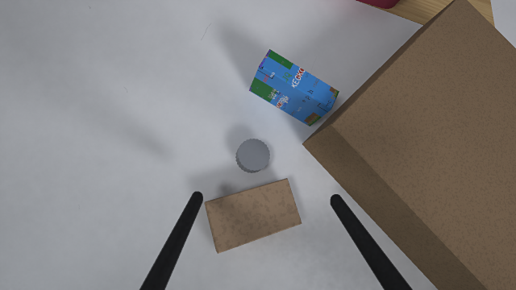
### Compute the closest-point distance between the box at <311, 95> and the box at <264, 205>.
6 cm

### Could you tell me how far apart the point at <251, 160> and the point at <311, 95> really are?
7 cm

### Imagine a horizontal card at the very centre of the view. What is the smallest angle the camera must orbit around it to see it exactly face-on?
21 degrees

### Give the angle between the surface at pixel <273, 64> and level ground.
0 degrees

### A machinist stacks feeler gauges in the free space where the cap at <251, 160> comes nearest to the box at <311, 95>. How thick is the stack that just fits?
4 cm

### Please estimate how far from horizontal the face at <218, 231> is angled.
0 degrees

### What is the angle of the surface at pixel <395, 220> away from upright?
0 degrees

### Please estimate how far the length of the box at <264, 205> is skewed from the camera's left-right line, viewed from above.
17 degrees

